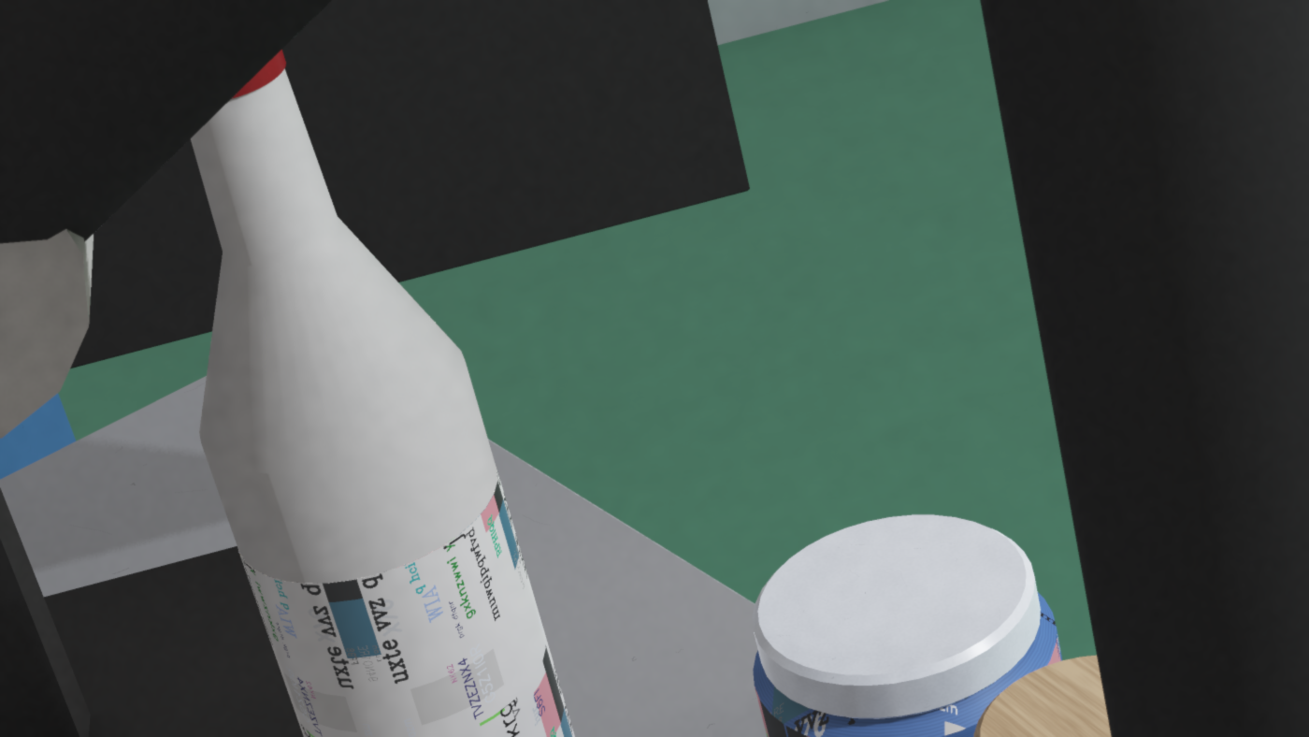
**Give an estimate of the distance between the jar at pixel (x=898, y=630) and the bottle at pixel (x=356, y=462).**
Approximately 15 cm.

**checking depth order, the jar at pixel (x=898, y=630) or the spot at (x=1060, y=621) nearer the camera?**
The jar at pixel (x=898, y=630).

**Does the gap between the lens and the bottle at pixel (x=356, y=462) exceed 110 cm? (Y/N)**
N.

**I need to know which is nearer the camera, the spot at (x=477, y=710) or the spot at (x=1094, y=411).**
The spot at (x=1094, y=411).

**What distance is there between the spot at (x=134, y=291) and the spot at (x=477, y=710)?**
Approximately 21 cm.

**From the camera, how far is the spot at (x=134, y=291)?**
Approximately 91 cm.

**Can you tell if the spot at (x=218, y=325) is more than 200 cm away from the camera? (Y/N)**
N.

**Estimate the distance between the camera and the spot at (x=1185, y=536).**
Approximately 44 cm.

